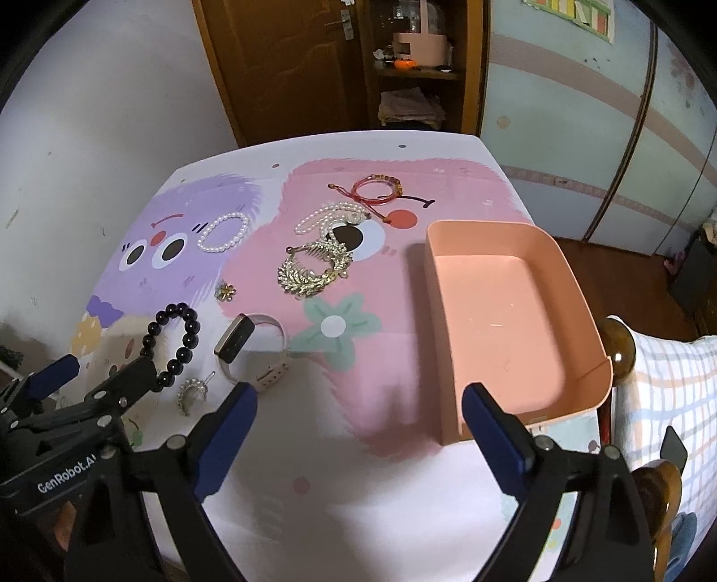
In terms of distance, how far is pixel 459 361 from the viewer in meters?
0.202

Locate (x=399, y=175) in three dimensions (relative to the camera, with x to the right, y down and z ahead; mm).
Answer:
(56, -184, 345)

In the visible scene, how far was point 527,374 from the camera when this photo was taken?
0.617ft

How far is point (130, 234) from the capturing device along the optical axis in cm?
36.6

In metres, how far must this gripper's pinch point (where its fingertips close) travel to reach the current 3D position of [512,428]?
0.075

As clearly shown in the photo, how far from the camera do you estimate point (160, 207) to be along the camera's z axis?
1.286 ft

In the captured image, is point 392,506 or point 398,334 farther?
point 398,334

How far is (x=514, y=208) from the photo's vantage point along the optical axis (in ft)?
0.974

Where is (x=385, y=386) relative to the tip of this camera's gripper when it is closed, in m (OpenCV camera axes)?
(0.018, 0.022, 0.070)

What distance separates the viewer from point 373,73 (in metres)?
1.049

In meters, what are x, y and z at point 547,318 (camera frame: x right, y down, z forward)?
(0.174, 0.009, 0.211)

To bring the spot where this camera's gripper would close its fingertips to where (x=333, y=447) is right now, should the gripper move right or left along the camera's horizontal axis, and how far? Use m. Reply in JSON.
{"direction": "left", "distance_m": 0.020}

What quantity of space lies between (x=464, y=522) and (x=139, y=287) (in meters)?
0.439

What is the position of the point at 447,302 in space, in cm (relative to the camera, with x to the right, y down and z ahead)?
(7.7, -0.5, 23.0)

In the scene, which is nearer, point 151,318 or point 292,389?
point 292,389

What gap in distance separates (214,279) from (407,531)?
30.0cm

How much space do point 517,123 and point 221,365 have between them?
110.5cm

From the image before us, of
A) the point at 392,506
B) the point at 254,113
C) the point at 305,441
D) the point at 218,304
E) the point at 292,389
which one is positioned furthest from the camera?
the point at 254,113

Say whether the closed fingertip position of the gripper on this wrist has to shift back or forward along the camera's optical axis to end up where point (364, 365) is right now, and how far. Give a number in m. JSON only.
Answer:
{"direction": "forward", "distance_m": 0.081}

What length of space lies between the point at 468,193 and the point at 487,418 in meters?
0.319

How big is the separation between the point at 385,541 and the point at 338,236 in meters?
0.285

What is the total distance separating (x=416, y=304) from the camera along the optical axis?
0.770 ft

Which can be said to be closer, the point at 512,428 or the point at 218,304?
the point at 512,428

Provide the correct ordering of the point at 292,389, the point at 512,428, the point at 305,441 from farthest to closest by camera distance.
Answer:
the point at 292,389
the point at 305,441
the point at 512,428

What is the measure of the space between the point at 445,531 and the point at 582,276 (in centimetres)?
140.0

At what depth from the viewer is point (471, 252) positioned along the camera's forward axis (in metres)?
0.253

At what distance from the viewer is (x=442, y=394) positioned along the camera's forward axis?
0.184 metres
